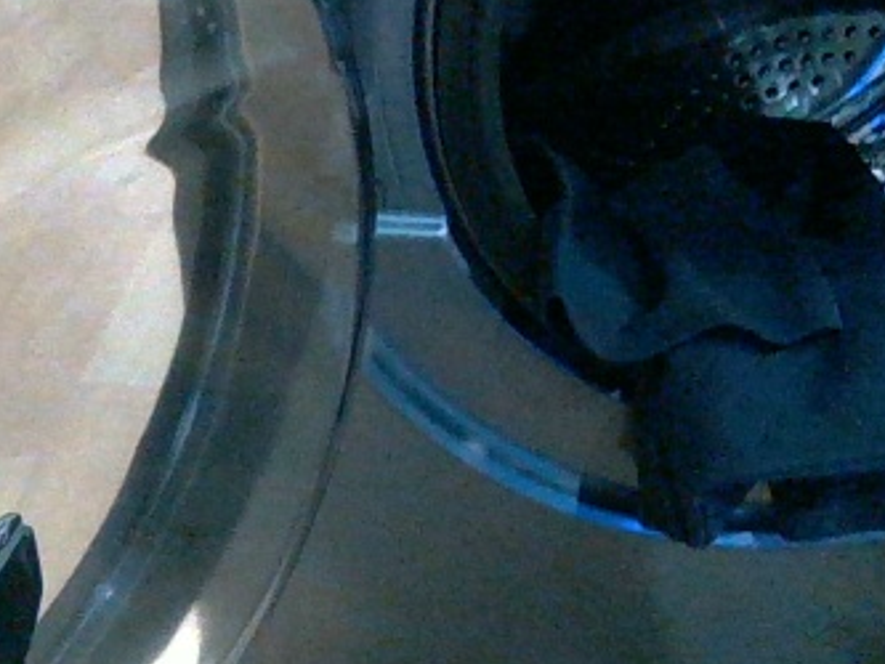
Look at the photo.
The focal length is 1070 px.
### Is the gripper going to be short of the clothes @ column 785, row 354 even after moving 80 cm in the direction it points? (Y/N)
N

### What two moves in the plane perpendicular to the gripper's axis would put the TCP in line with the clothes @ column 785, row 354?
right 187 mm and down 174 mm

